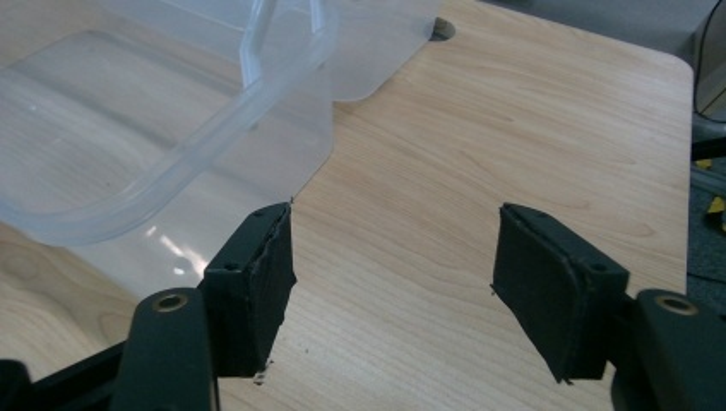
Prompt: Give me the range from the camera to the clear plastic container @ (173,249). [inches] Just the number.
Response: 9.2

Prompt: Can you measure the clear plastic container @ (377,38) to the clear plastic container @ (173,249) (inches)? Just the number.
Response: 8.7

